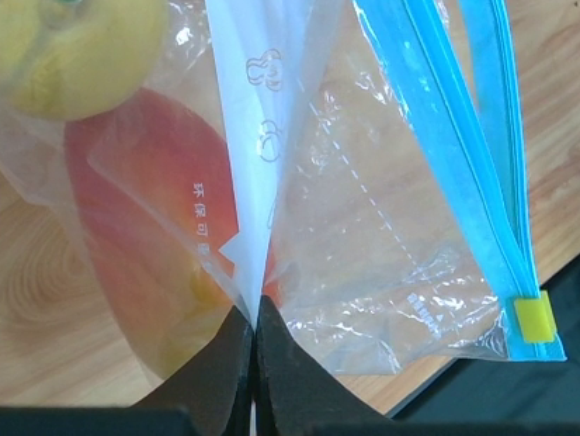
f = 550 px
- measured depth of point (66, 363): 24.3 cm.
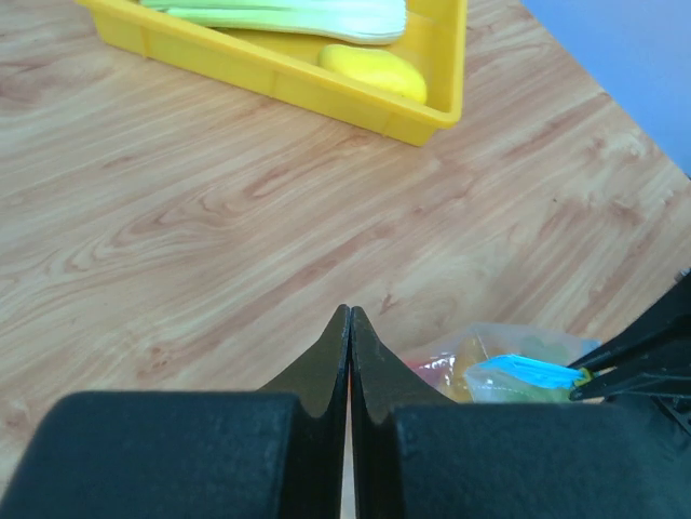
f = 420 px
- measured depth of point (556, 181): 51.0 cm.
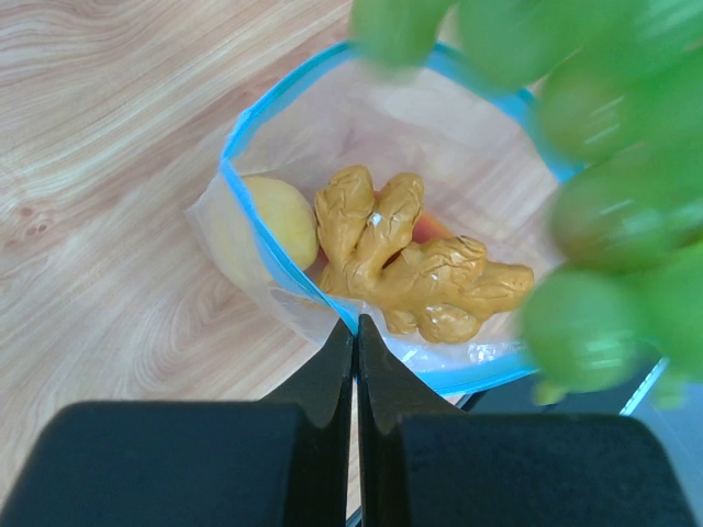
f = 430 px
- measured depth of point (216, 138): 26.5 cm.
